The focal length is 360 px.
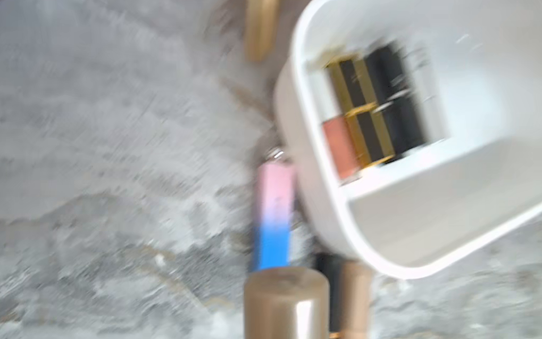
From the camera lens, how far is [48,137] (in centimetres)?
20.0

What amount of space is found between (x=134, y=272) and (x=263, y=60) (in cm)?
15.2

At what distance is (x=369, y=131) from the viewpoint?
0.785 feet

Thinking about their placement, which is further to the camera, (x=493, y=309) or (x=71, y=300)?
(x=493, y=309)

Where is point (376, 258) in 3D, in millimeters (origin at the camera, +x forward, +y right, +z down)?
(181, 55, 44)

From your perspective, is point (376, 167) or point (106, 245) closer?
point (106, 245)

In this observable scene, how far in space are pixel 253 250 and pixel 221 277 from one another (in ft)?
0.083

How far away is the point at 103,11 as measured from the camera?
0.222 metres

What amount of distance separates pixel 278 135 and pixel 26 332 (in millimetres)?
175

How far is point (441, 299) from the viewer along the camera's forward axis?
0.879 ft

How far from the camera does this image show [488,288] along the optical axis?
0.286m

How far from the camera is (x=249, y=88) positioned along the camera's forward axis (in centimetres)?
24.5

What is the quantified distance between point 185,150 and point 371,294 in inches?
6.22

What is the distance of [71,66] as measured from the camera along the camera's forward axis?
8.29 inches

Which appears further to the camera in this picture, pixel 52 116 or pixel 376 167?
pixel 376 167

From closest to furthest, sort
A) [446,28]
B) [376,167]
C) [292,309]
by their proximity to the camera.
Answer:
[292,309] < [376,167] < [446,28]

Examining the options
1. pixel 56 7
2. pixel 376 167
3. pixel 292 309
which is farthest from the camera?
pixel 376 167

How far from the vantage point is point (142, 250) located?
0.205 metres

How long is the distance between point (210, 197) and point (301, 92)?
0.086 metres

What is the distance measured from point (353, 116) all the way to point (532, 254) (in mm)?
224

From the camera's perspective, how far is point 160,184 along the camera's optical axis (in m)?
0.215

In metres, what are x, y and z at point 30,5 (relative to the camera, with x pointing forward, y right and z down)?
(0.210, -0.131, -0.083)

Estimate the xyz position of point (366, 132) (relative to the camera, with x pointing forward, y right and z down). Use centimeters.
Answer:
(23.8, 6.4, -2.2)
